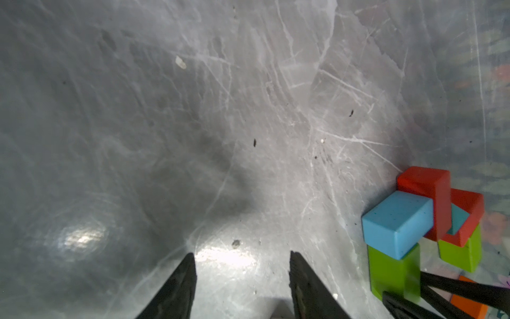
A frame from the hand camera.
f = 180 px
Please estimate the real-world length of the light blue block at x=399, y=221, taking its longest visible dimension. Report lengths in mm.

Roughly 64 mm.

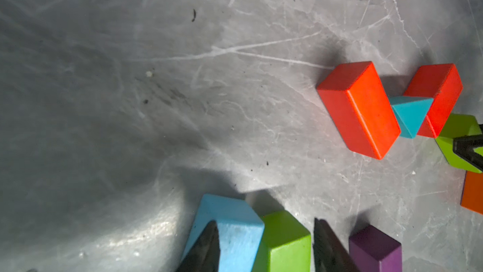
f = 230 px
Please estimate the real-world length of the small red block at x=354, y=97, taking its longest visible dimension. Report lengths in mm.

Roughly 67 mm.

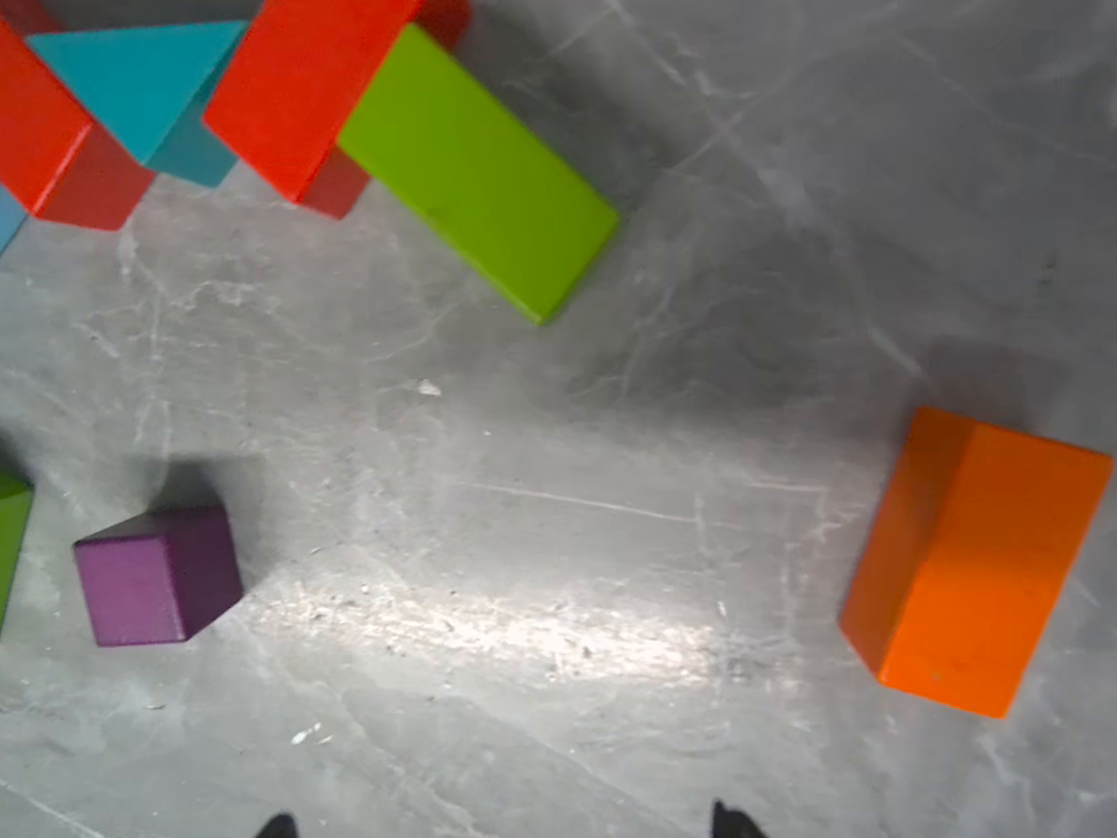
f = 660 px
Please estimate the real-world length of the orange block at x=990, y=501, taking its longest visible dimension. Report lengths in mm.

Roughly 59 mm.

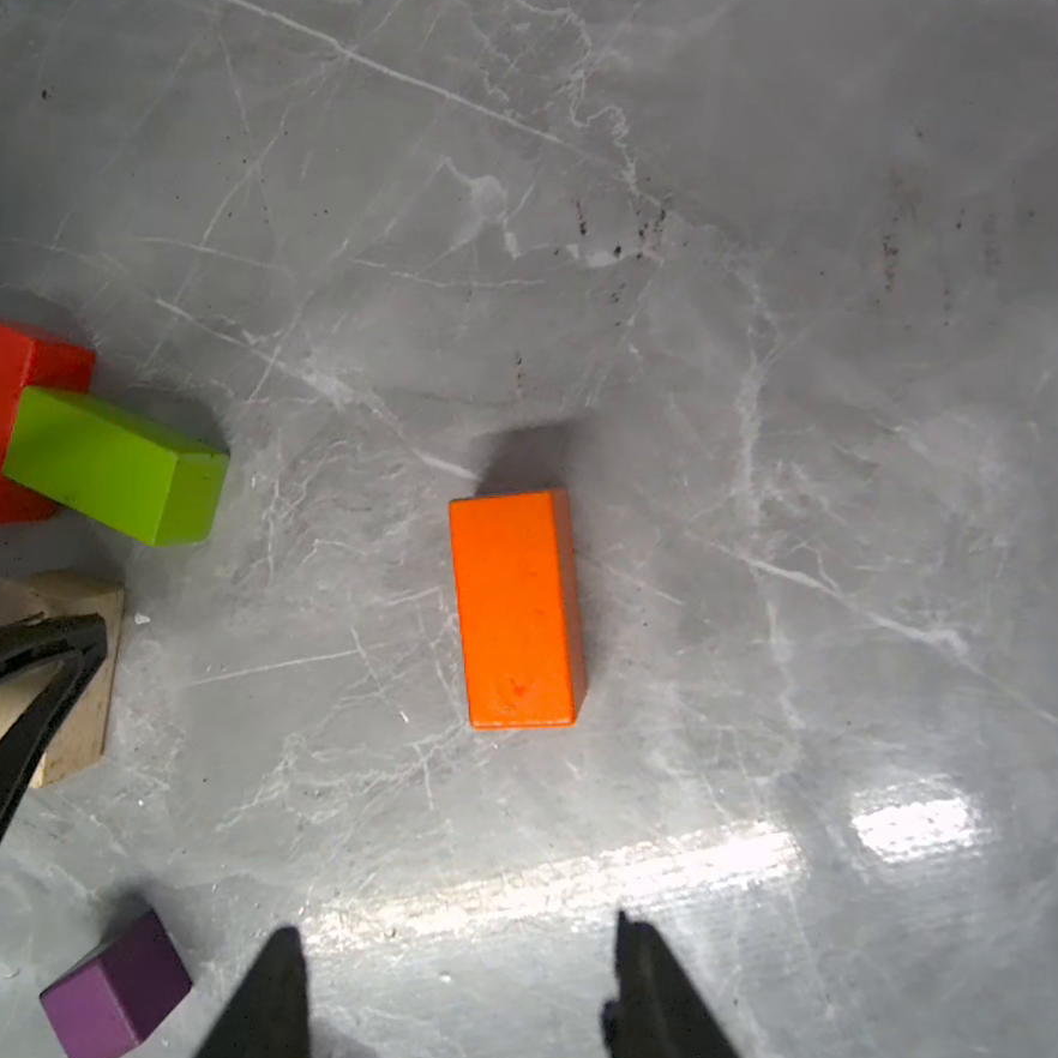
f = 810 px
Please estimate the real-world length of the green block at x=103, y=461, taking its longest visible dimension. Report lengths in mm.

Roughly 69 mm.

